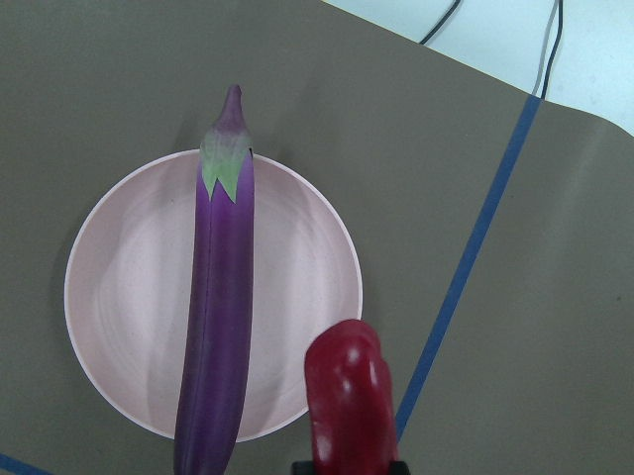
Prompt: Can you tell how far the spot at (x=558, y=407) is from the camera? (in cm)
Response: 35 cm.

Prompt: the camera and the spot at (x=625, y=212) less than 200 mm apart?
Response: No

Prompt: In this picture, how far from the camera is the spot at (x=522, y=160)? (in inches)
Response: About 14 in from the camera.

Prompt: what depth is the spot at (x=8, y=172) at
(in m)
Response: 0.33 m from the camera.

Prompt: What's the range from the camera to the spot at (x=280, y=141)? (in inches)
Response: Roughly 13 in from the viewpoint.

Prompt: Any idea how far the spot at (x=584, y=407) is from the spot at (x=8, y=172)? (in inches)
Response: About 18 in, straight-line.

